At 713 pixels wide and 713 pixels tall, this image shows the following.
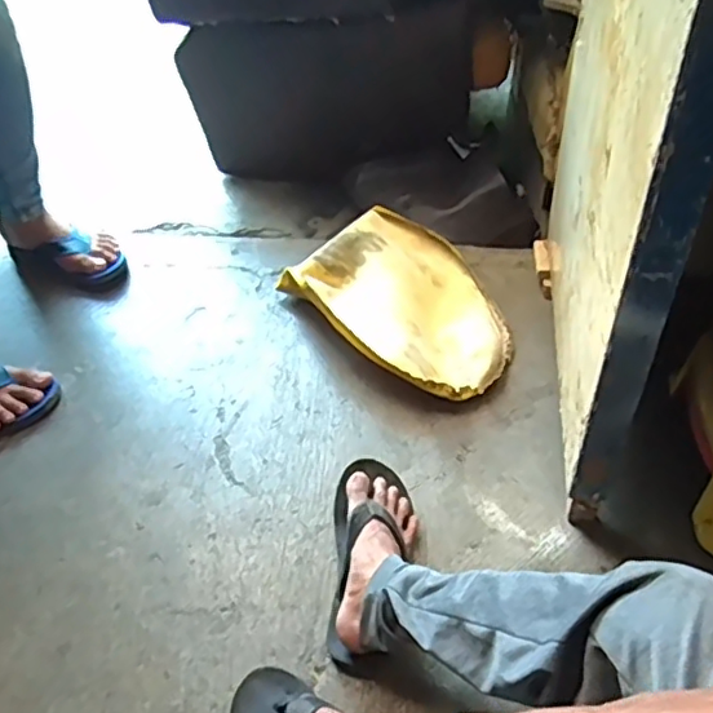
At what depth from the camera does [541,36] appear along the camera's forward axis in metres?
1.522

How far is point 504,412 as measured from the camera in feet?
3.757

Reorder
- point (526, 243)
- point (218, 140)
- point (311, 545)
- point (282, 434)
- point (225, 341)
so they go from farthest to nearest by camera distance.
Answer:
point (218, 140), point (526, 243), point (225, 341), point (282, 434), point (311, 545)

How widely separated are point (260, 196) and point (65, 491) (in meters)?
0.953

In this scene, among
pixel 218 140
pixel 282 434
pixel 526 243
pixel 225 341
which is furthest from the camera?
pixel 218 140

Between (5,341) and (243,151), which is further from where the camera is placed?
(243,151)

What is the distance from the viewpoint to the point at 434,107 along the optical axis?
159.4 cm

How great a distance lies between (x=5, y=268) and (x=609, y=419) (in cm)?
117.5

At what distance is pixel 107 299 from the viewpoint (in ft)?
4.569

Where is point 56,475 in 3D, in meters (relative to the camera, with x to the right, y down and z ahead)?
(-0.456, 0.182, 1.122)

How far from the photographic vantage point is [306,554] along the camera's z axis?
3.287 ft

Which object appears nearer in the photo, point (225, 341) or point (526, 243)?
point (225, 341)

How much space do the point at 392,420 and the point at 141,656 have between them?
19.14 inches

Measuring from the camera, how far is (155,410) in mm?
1206

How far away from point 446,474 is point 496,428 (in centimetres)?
12.0

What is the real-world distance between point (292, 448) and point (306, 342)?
0.228m

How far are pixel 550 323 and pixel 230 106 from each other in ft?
3.170

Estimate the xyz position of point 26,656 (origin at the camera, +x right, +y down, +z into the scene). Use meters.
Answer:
(-0.418, 0.381, 0.935)

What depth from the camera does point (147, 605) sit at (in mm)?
970

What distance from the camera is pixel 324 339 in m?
1.268

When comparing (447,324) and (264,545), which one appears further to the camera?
(447,324)

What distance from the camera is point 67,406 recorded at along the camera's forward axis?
121.7 cm

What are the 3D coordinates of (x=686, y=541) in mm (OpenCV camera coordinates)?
(446, 251, 957)
